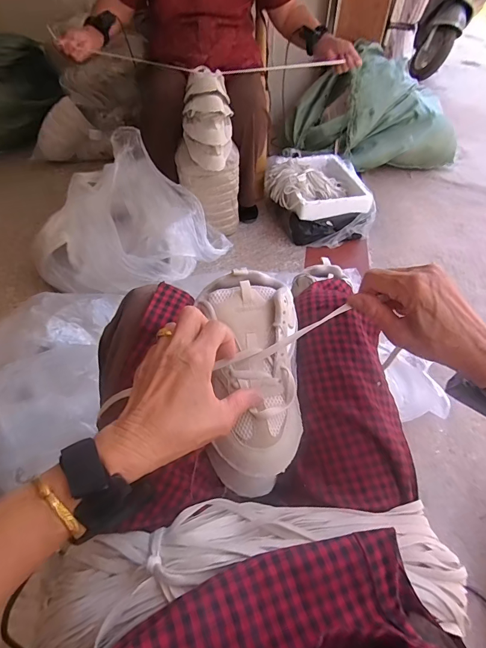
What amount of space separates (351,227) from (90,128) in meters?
1.142

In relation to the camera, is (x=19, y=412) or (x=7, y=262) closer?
(x=19, y=412)

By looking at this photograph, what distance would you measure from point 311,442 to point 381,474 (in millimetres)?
71

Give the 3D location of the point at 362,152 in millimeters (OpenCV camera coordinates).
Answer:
(506, -724, 1541)

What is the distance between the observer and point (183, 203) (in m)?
1.069

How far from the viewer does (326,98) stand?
5.015 ft

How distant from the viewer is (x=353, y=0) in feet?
4.917

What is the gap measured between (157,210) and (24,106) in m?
1.057

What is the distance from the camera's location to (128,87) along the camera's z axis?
1.459m

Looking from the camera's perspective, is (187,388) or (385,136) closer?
(187,388)

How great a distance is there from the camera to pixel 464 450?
2.748 feet

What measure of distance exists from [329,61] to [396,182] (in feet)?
2.100

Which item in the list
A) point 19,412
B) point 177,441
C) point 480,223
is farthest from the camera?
point 480,223

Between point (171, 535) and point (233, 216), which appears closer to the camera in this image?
point (171, 535)

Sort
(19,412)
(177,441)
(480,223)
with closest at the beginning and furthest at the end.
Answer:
(177,441) < (19,412) < (480,223)

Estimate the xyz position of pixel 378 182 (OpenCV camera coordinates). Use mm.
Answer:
(578, -604, 1560)

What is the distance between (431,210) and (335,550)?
151.5 cm

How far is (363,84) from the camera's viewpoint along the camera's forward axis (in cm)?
139.9

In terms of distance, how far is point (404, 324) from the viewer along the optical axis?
13.14 inches

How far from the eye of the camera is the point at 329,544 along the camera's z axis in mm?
275

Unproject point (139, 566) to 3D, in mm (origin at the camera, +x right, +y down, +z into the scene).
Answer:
(-81, 189, 285)

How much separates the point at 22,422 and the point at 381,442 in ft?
1.962

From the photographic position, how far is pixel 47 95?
5.411 ft
